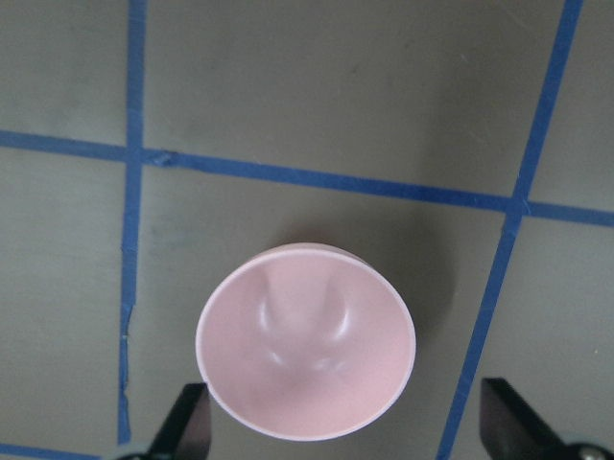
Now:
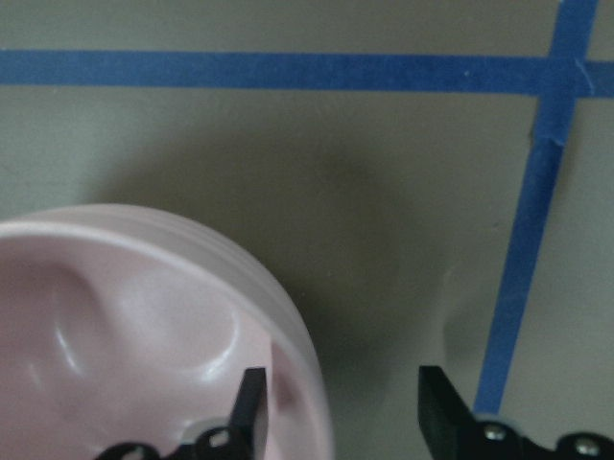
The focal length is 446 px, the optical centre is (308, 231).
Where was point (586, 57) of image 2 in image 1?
[528, 199]
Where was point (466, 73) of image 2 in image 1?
[475, 199]
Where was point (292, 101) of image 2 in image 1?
[394, 203]
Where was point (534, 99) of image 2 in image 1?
[504, 214]
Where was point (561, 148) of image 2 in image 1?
[515, 237]
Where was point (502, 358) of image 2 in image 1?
[480, 342]
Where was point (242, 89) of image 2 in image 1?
[372, 195]
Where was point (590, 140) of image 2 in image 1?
[528, 235]
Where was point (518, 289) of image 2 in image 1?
[491, 304]
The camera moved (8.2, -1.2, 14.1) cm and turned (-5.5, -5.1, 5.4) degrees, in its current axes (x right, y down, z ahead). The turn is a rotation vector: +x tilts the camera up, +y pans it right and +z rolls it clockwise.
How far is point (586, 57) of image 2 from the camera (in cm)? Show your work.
In image 1: (528, 199)
Lens distortion: small
Corrected for the turn = (528, 199) rotated by (5.5, 5.1, -5.4) degrees = (577, 129)
Shift in y = 129 - 57 = 72 px
Pixels from centre = 129 - 231 = -102 px
Depth = (focal length * move down - pixels from centre * move ahead) / shift = (446 * (-1.2) - (-102) * 14.1) / 72 = (-535.2 - (-1438.2)) / 72 = 903 / 72 = 12.5 cm
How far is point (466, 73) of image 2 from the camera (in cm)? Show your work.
In image 1: (475, 199)
Lens distortion: small
Corrected for the turn = (475, 199) rotated by (5.5, 5.1, -5.4) degrees = (518, 135)
Shift in y = 135 - 73 = 62 px
Pixels from centre = 135 - 231 = -96 px
Depth = (focal length * move down - pixels from centre * move ahead) / shift = (446 * (-1.2) - (-96) * 14.1) / 62 = (-535.2 - (-1353.6)) / 62 = 818.4 / 62 = 13.2 cm
